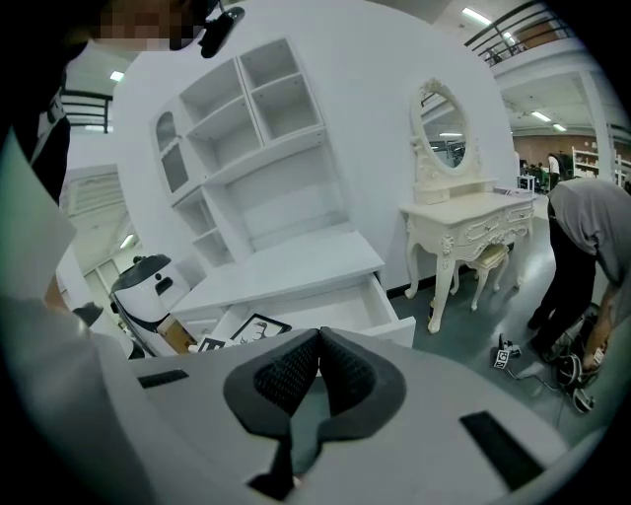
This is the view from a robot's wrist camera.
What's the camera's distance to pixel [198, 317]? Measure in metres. Approx. 0.563 metres.
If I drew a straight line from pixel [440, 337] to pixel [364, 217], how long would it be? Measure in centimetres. Approx. 97.7 centimetres.
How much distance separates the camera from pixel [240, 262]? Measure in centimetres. Approx. 86.7 centimetres.
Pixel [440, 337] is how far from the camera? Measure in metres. Approx. 0.761 metres.
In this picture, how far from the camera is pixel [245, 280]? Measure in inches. Approx. 24.0 inches.
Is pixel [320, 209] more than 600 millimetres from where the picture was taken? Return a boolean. True
